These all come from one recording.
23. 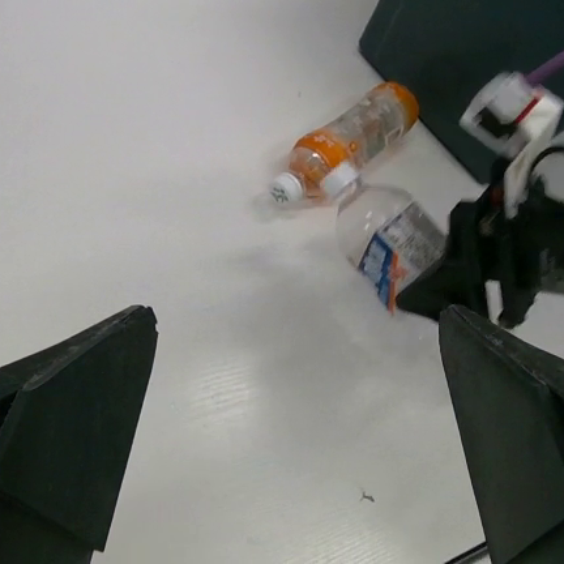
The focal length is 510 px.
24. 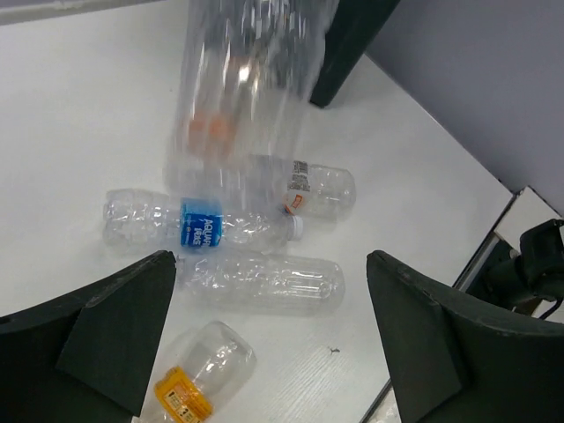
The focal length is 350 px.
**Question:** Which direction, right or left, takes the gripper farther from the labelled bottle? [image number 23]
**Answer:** left

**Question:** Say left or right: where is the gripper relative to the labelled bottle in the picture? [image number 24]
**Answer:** right

